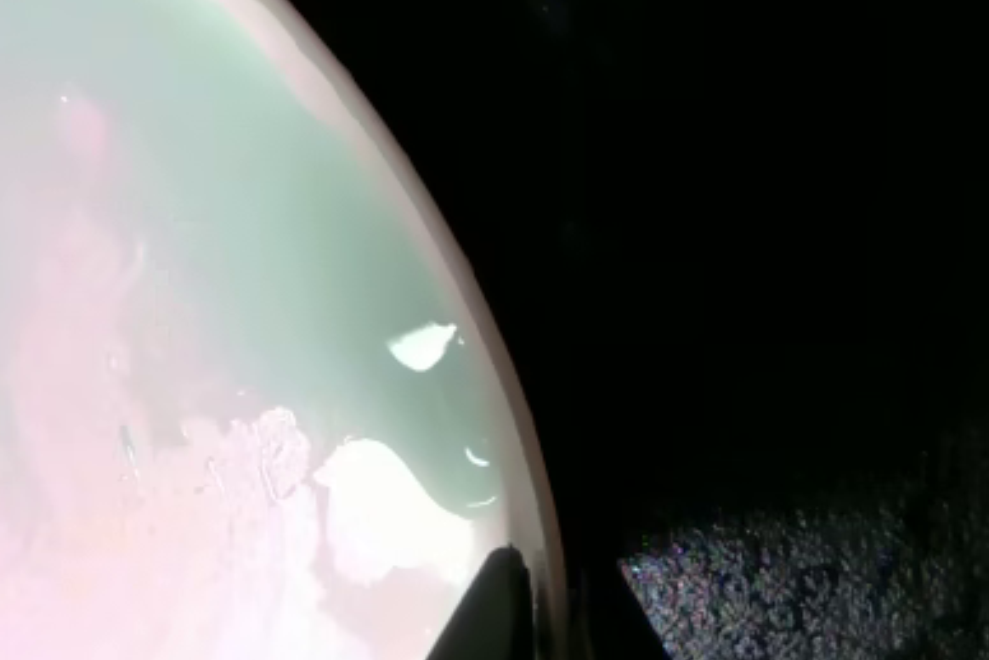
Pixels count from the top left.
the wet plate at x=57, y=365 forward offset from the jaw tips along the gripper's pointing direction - 22 mm
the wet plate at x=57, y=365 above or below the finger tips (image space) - Above
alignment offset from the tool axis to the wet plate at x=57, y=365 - Left 62 mm, up 20 mm
